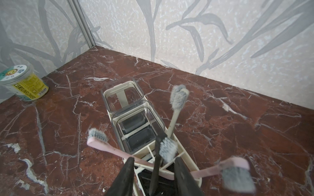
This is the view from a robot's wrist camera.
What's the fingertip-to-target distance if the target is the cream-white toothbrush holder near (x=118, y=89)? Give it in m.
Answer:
0.204 m.
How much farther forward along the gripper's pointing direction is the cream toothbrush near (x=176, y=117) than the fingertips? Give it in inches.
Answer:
1.8 in.
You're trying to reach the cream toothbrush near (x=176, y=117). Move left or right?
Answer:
Right.
